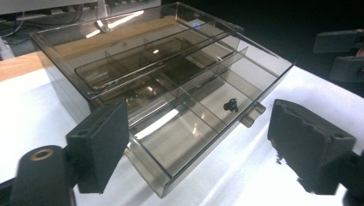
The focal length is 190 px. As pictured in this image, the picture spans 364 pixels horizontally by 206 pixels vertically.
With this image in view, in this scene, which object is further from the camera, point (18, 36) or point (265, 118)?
point (18, 36)

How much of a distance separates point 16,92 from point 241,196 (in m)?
0.338

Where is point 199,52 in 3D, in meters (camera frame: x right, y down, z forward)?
(0.021, -0.062, 0.230)

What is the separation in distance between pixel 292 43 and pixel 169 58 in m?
0.485

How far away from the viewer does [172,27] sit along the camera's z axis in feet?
1.124

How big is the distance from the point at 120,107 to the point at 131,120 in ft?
0.378

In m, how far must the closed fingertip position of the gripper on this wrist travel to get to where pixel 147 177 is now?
0.063

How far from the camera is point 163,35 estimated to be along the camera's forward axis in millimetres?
334

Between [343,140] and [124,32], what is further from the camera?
[124,32]

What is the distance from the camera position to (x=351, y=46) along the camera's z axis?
0.764 feet

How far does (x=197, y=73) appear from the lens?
24.3cm

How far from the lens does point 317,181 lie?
69mm

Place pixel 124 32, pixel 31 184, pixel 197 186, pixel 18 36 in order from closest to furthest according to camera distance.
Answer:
pixel 31 184 → pixel 197 186 → pixel 124 32 → pixel 18 36

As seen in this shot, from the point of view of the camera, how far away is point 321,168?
67 millimetres

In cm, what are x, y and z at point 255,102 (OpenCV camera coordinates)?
(7.2, -0.1, 18.2)

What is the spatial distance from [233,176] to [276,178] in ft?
0.178

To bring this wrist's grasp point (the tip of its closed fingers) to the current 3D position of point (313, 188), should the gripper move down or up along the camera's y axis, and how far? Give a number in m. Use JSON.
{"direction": "down", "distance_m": 0.025}

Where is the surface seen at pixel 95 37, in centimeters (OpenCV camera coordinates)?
(-11.5, -8.8, 24.7)

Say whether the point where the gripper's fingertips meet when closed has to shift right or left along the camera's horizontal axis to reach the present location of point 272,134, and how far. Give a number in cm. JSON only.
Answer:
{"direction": "right", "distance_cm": 3.6}

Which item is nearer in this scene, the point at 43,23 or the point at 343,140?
the point at 343,140

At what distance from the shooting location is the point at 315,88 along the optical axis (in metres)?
0.368

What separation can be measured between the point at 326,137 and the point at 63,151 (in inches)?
3.52

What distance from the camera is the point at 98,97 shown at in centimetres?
14.6

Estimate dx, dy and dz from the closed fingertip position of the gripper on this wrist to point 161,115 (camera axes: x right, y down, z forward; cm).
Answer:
(-3.6, 0.8, 12.2)

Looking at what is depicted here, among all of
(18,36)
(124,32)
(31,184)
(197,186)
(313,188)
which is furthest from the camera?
(18,36)

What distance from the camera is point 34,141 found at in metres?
0.221

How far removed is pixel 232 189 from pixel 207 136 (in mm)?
75
